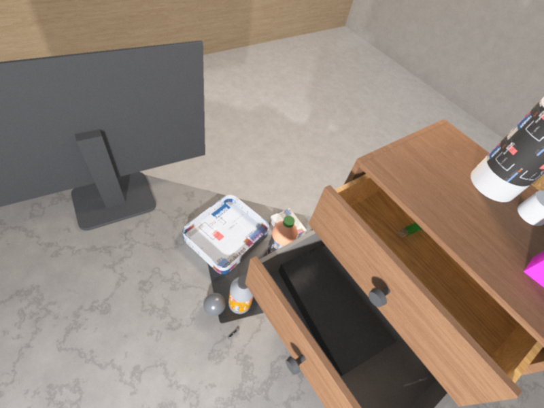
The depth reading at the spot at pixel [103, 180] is 87.8 cm.
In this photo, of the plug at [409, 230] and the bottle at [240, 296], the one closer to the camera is the plug.
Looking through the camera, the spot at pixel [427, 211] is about 49.0 cm away.
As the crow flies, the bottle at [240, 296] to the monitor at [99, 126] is 53.4 cm.
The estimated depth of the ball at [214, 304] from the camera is 79.8 cm.
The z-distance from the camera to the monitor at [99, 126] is 77.9 cm.
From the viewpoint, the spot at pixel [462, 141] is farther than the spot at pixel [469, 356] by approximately 21.7 cm.
